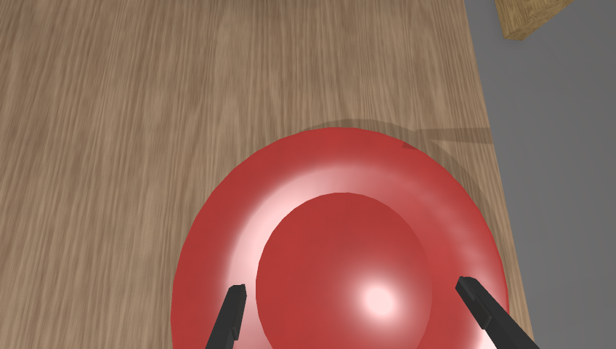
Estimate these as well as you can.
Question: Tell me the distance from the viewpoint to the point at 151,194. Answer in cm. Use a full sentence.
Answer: Seen from the camera, the point at 151,194 lies at a depth of 21 cm.

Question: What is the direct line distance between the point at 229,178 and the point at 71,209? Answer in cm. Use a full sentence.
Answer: The direct distance between the point at 229,178 and the point at 71,209 works out to 13 cm.

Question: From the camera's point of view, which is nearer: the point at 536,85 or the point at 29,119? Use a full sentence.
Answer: Of the point at 536,85 and the point at 29,119, nearest the camera position is the point at 29,119.

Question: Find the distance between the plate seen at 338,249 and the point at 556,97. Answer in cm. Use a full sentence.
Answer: The 3D distance between the plate seen at 338,249 and the point at 556,97 comes to 183 cm.

